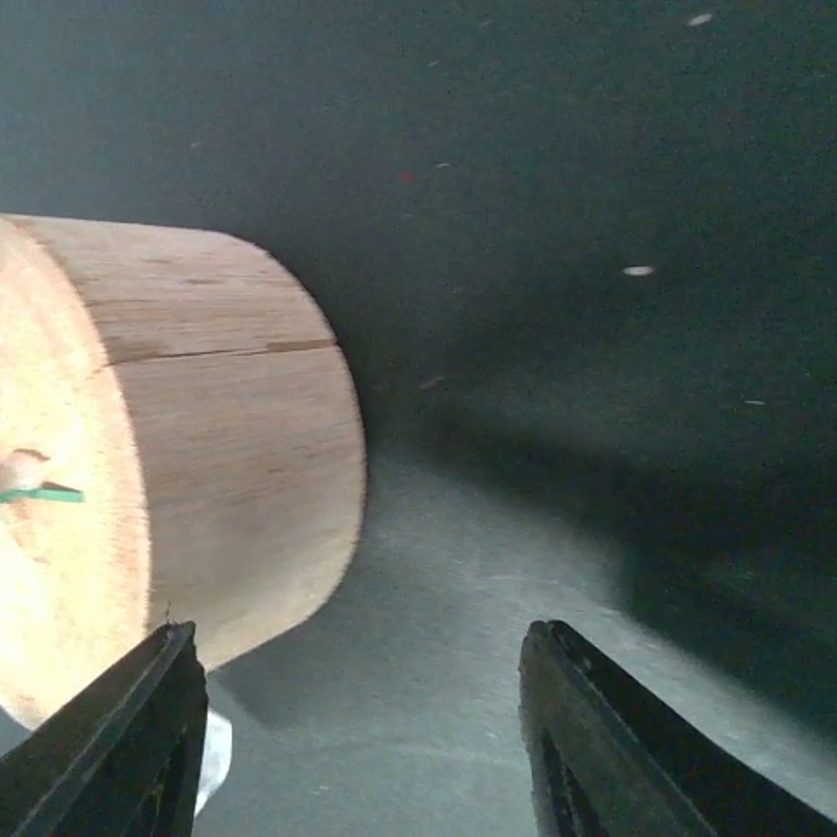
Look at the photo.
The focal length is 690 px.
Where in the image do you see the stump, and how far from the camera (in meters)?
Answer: x=126, y=455, 0.094 metres
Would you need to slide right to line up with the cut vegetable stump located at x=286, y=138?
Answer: no cut vegetable stump in view
